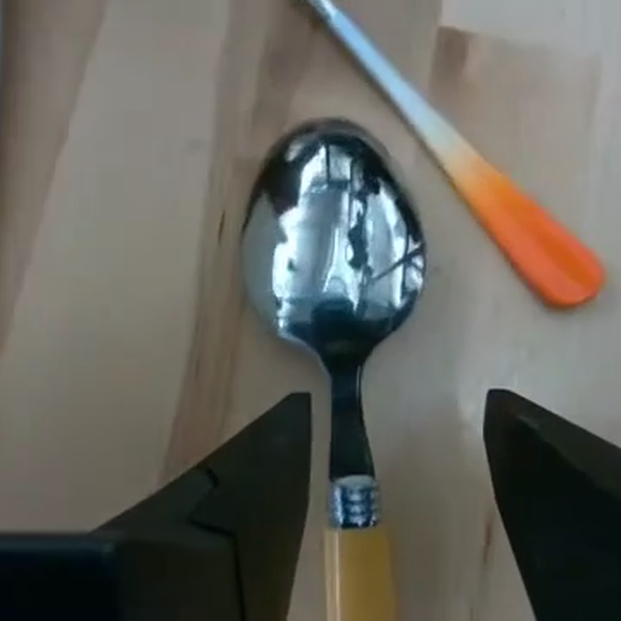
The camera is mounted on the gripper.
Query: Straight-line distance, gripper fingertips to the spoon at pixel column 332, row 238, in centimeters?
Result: 3.7 centimeters
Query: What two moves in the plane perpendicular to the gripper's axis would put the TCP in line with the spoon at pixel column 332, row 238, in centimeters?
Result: left 1.4 centimeters; up 3.1 centimeters
